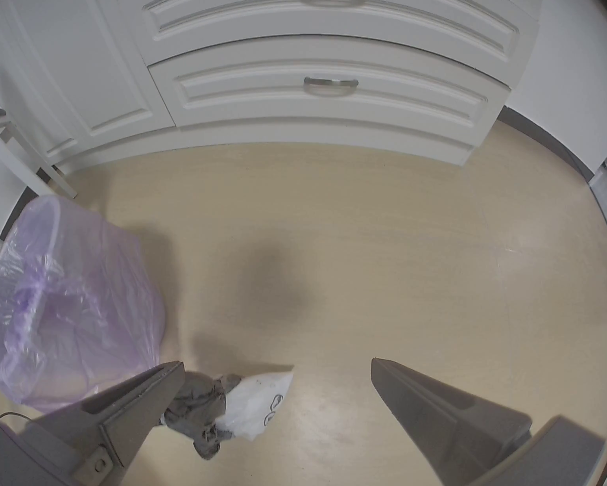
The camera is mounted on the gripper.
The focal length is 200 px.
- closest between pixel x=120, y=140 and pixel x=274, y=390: pixel x=274, y=390
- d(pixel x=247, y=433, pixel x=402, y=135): 65.3 centimeters
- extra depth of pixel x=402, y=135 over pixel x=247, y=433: 27.9 centimeters
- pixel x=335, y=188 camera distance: 44.1 centimeters
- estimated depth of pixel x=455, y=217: 41.6 centimeters
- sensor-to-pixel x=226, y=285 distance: 33.1 centimeters
